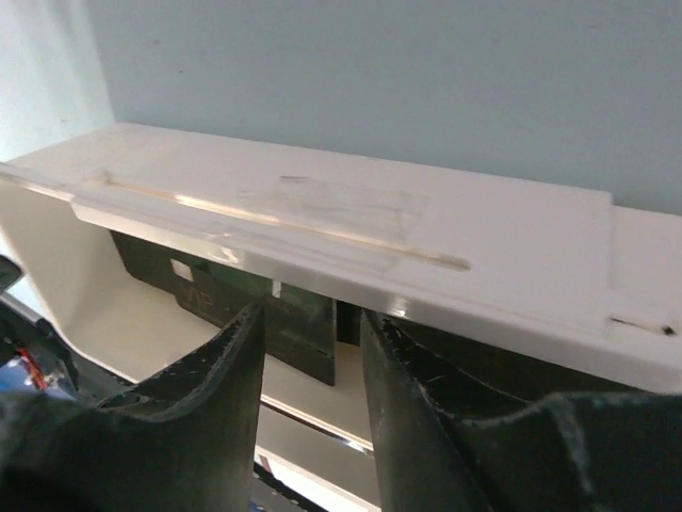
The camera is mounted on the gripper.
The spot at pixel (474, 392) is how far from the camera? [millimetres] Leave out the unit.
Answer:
79
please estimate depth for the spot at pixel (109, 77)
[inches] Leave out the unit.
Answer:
7.1
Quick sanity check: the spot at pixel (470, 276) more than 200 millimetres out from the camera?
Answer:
no
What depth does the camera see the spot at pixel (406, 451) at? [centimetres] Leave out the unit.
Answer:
7.1
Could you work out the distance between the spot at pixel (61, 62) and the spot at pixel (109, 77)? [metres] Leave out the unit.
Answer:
0.030
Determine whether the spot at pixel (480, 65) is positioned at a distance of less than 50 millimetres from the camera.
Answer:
no
